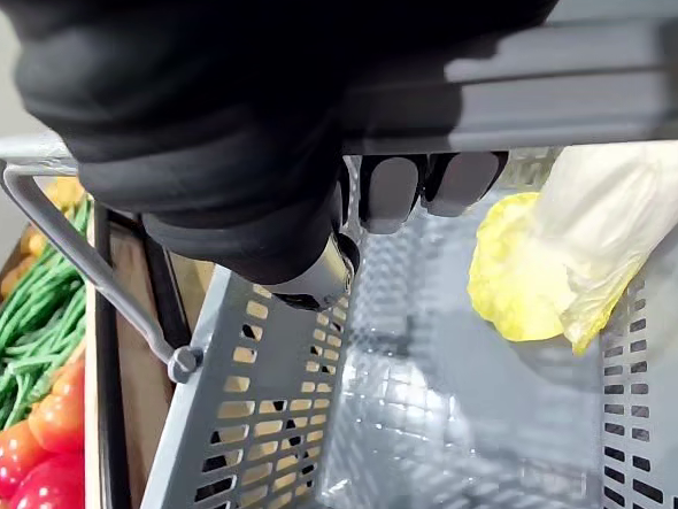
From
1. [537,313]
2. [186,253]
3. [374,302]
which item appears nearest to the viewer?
[186,253]

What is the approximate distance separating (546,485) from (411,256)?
0.685 feet

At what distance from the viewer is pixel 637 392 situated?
0.218 meters

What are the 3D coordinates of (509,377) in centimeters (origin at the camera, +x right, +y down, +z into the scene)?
(13.8, 9.9, 28.1)

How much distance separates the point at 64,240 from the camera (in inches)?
5.07

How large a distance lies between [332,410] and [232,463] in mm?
127

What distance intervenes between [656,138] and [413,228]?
0.974ft

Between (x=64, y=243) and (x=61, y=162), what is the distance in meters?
0.041

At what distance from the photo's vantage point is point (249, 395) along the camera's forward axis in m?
0.207

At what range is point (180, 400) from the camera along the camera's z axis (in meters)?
0.171

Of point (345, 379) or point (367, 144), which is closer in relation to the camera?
point (367, 144)

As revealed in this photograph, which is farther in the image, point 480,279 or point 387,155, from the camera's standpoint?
point 480,279

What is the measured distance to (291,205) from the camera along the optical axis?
65 millimetres

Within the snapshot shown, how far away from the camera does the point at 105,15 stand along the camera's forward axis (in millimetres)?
36

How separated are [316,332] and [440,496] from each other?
0.520 ft

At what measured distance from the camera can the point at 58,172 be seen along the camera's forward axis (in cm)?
10.7

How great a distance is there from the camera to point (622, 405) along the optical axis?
23.2cm

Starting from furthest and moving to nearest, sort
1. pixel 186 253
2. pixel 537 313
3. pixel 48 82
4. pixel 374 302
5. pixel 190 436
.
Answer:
pixel 374 302 > pixel 537 313 > pixel 190 436 > pixel 186 253 > pixel 48 82

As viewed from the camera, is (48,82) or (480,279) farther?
(480,279)

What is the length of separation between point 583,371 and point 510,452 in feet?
0.269

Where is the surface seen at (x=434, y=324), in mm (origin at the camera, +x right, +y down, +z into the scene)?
(87, 64, 315)

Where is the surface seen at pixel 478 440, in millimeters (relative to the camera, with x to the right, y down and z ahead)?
(111, 149, 274)

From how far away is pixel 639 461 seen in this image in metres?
0.201
